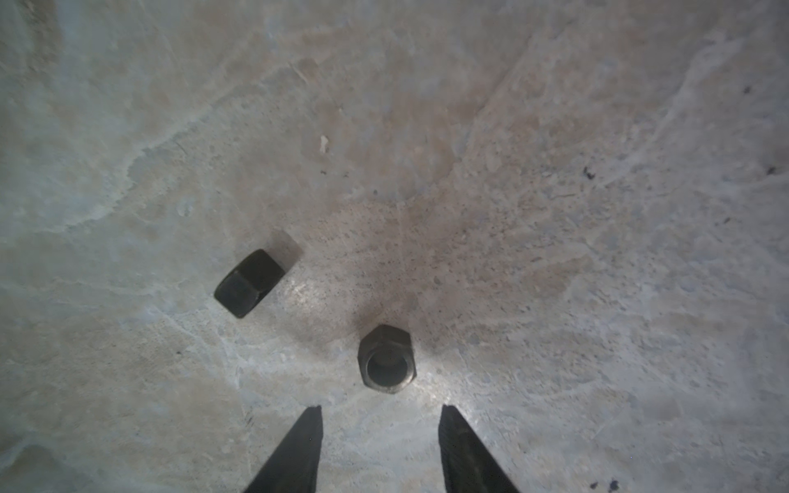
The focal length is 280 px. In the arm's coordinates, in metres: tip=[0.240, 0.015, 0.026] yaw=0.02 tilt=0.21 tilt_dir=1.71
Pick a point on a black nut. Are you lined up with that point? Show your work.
Black nut: pixel (387, 365)
Going straight down, the gripper lands at: (380, 398)
Gap right in the image: about 0.002 m
Gap up in the image: about 0.013 m
Image right, in the arm's axes = (cos(yaw), sin(yaw)) = (cos(0.02), sin(0.02)) = (1.000, 0.020)
Image up, in the arm's axes = (-sin(yaw), cos(yaw)) = (-0.020, 1.000)
Move = gap right * image right + gap up * image up = 0.002 * (1.000, 0.020) + 0.013 * (-0.020, 1.000) = (0.002, 0.013) m
New position = tip + move = (0.240, 0.015) + (0.002, 0.013) = (0.242, 0.028) m
Distance to move = sqrt(0.002^2 + 0.013^2) = 0.013 m
Lined up (within 0.02 m)? 0.013 < 0.02, so yes
